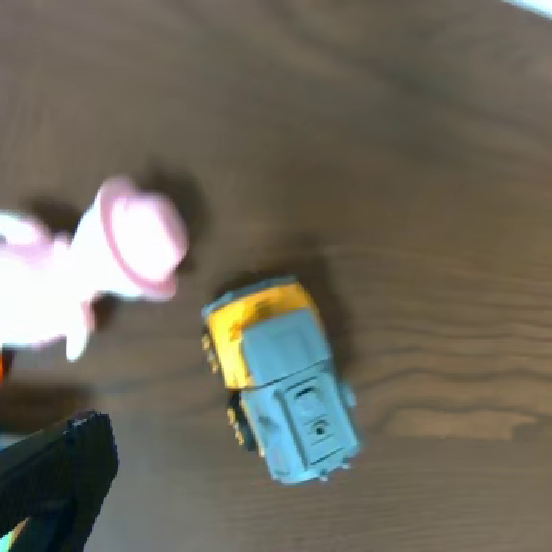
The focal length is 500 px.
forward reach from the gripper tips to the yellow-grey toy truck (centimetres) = 11.8
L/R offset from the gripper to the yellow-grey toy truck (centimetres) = left by 2.9
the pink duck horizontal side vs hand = left
